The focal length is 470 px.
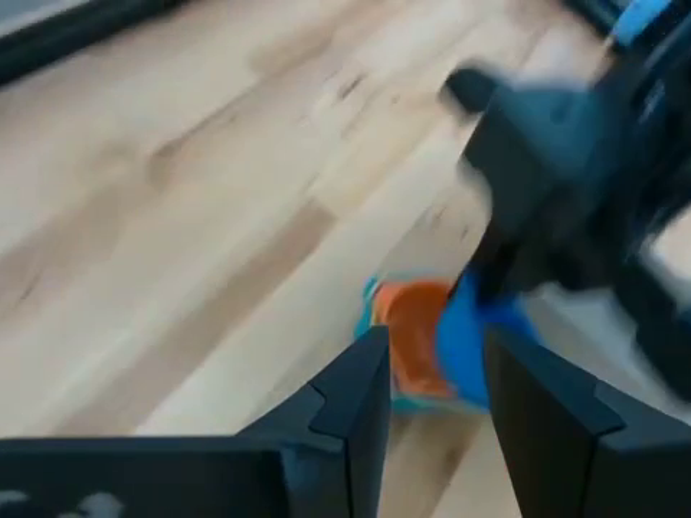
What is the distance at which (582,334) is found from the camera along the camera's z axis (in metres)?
0.294

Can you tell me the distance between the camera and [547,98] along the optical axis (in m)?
0.155

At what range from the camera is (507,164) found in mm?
163

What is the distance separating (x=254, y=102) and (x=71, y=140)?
13.2 cm

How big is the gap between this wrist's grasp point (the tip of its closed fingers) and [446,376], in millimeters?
156

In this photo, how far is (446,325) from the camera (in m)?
0.251

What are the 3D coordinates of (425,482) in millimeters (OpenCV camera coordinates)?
(53, 148, 302)

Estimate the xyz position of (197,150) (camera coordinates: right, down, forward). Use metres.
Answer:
(-0.108, -0.080, 0.358)

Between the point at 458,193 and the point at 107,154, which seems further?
the point at 458,193

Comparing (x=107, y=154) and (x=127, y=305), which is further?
(x=107, y=154)

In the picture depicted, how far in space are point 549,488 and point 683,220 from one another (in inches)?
21.27

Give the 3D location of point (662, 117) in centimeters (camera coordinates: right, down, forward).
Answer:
(11.7, -5.3, 16.0)

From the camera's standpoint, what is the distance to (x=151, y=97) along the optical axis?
0.367 metres

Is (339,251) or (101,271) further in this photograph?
(339,251)

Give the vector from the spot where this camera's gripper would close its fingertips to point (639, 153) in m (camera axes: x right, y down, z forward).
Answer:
(0.085, -0.058, 0.050)

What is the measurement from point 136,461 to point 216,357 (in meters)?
0.278

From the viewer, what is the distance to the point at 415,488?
11.78 inches

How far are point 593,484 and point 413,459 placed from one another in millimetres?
273

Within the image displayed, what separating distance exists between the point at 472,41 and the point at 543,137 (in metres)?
0.410

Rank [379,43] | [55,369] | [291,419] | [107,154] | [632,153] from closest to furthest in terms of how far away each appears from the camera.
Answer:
[291,419], [632,153], [55,369], [107,154], [379,43]

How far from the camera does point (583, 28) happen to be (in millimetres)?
574

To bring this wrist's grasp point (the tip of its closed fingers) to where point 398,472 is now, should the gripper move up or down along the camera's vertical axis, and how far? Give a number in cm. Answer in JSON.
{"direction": "down", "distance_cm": 12.0}

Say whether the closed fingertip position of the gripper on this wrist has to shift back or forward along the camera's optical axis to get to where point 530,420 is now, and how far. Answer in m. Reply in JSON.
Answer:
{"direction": "back", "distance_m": 0.033}

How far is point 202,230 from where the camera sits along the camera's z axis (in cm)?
33.4

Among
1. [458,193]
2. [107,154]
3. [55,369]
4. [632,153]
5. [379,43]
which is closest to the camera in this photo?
[632,153]

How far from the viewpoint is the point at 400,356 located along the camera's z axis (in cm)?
26.9

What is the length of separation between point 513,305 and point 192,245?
21.4 centimetres
